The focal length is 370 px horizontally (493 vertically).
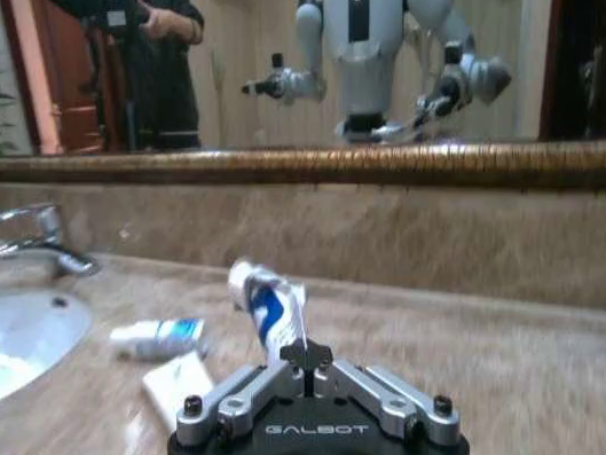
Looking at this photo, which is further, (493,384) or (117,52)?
(117,52)

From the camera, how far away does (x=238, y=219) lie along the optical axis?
2.268ft

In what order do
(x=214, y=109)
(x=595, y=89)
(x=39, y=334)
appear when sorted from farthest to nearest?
(x=214, y=109), (x=595, y=89), (x=39, y=334)

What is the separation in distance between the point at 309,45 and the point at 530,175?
1.11 meters

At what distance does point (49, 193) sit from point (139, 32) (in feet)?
3.21

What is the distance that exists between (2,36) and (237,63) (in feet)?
5.09

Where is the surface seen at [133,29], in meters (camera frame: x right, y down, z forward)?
(-0.753, -0.658, 1.619)

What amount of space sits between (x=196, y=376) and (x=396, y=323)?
0.935 ft

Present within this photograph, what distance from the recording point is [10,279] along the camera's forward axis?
785 mm

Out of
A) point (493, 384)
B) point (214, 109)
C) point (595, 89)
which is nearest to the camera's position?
point (493, 384)

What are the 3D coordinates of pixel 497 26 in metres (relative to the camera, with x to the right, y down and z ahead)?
(1.330, -1.030, 2.618)

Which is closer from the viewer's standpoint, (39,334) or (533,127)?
(39,334)

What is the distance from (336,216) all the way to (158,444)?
0.37m

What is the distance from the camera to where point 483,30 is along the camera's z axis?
8.669 feet

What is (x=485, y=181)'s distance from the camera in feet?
1.75

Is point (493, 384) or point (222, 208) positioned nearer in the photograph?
point (493, 384)

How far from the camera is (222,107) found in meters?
2.73

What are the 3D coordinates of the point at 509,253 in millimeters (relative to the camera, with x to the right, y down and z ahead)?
(294, 29, 545)

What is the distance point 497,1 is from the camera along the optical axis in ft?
8.52

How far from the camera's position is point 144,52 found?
168.2 centimetres

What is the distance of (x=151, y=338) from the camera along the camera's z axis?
1.649 ft

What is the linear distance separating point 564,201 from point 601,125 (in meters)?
1.04

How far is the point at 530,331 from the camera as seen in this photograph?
0.51 meters
